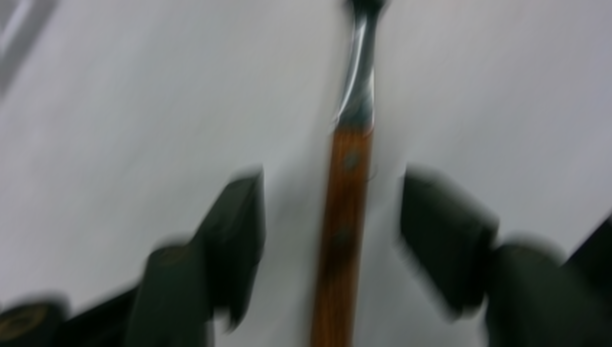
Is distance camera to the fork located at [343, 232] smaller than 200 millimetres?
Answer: yes
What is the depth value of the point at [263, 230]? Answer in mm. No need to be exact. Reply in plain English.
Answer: Measured from the camera, the point at [263, 230] is 116 millimetres away.
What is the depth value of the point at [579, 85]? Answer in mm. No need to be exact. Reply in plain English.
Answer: In this image, the depth of the point at [579, 85] is roughly 114 millimetres.
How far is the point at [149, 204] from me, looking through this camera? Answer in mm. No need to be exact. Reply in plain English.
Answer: The camera's distance to the point at [149, 204] comes out to 121 millimetres.
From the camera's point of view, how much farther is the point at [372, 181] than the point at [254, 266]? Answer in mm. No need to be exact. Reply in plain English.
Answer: The depth gap between the point at [254, 266] and the farther point at [372, 181] is 33 millimetres.
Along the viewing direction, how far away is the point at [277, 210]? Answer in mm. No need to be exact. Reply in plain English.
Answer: Along the camera's viewing axis, the point at [277, 210] is 121 millimetres out.
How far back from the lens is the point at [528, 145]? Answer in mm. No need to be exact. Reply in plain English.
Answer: The distance between the lens and the point at [528, 145] is 116 millimetres.
